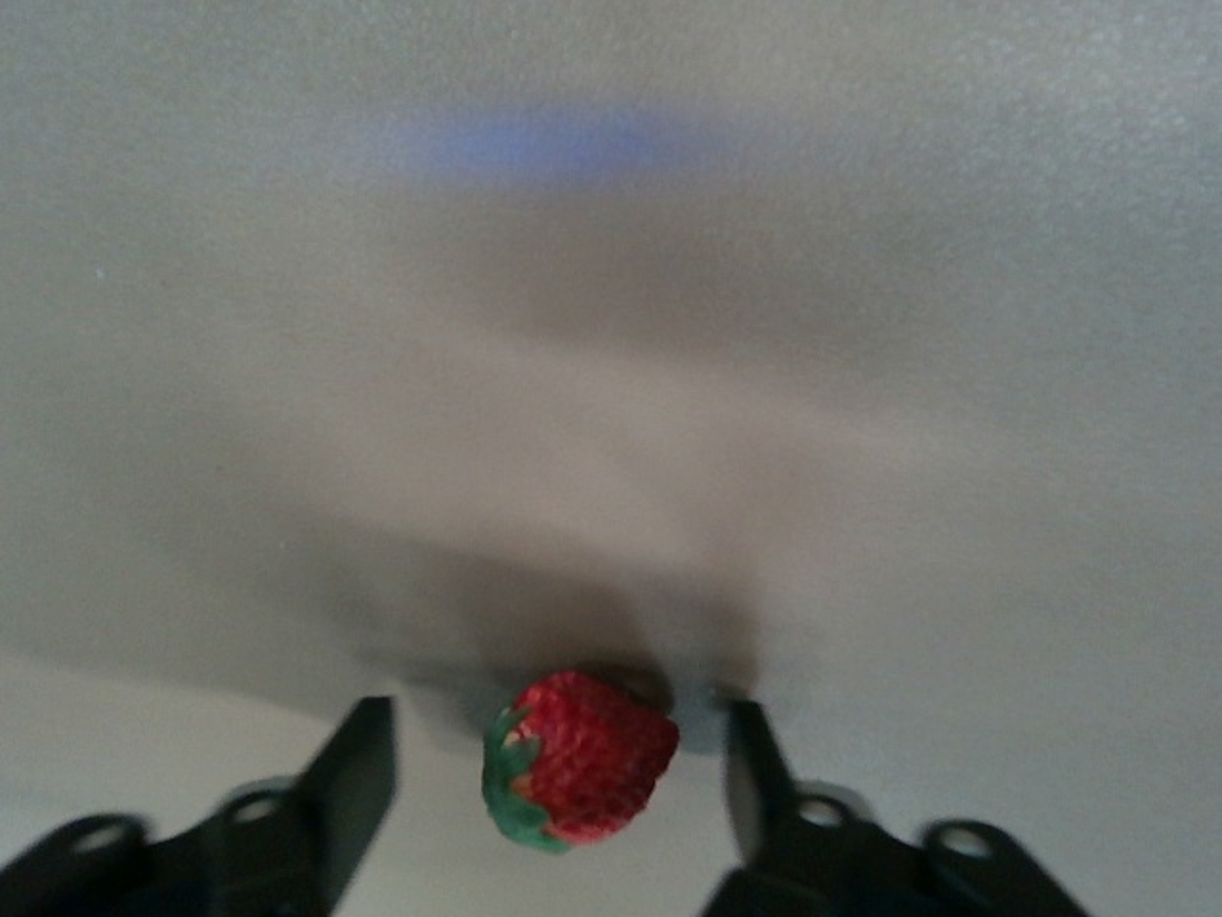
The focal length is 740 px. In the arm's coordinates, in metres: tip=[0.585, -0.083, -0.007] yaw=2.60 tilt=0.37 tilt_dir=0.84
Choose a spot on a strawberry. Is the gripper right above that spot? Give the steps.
Strawberry: at (579, 753)
Spot straight below the gripper: (567, 730)
Gap right in the image ≈ 0.005 m
Gap up in the image ≈ 0.021 m (measured parallel to the ground, though from here the point appears below the landing spot)
Image right, in the arm's axes = (cos(yaw), sin(yaw)) = (cos(2.60), sin(2.60)) = (-0.857, 0.516)
Image up, in the arm's axes = (-sin(yaw), cos(yaw)) = (-0.516, -0.857)
Move = gap right × image right + gap up × image up = 0.005 × (-0.857, 0.516) + 0.021 × (-0.516, -0.857) = (-0.015, -0.015) m
Goal = tip + move = (0.585, -0.083) + (-0.015, -0.015) = (0.570, -0.098) m
Length of the move = √((-0.015)² + (-0.015)²) = 0.021 m
Lined up (within 0.02 m)? 0.021 ≥ 0.02, so no
